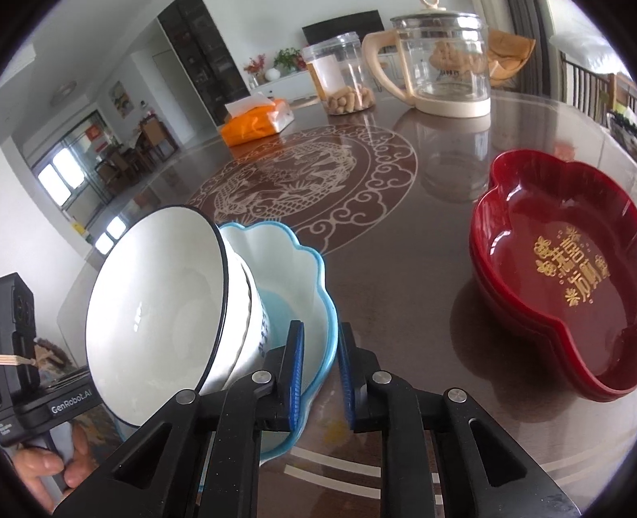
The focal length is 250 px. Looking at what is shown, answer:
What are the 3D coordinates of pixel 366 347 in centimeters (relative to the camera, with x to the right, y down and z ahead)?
(2.9, 5.3, 14.1)

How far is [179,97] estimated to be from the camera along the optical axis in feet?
10.595

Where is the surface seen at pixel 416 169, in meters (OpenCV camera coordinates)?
(0.104, -0.095, 0.237)

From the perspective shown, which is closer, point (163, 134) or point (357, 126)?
point (357, 126)

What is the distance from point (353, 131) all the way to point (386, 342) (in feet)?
1.061

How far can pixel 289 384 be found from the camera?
74 millimetres

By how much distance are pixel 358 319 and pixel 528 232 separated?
0.443ft

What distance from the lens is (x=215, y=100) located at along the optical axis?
8.952 ft

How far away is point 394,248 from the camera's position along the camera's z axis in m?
0.182

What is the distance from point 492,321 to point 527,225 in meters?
0.074

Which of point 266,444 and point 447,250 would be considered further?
point 447,250

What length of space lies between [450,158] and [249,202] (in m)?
0.247

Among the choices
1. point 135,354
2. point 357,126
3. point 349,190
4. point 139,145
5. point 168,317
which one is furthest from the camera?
point 139,145

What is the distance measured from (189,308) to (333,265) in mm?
108

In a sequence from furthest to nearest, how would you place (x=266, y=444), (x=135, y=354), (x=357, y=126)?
(x=357, y=126)
(x=135, y=354)
(x=266, y=444)

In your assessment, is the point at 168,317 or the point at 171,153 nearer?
the point at 168,317

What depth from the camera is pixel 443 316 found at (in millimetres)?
136

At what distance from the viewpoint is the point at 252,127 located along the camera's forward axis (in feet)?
1.471

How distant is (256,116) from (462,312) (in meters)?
0.495

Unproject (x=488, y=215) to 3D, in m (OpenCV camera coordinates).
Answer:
(0.098, -0.026, 0.118)

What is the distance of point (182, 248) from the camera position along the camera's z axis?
5.00 inches

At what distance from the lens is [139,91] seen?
2753mm

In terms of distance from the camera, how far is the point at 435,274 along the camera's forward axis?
156mm
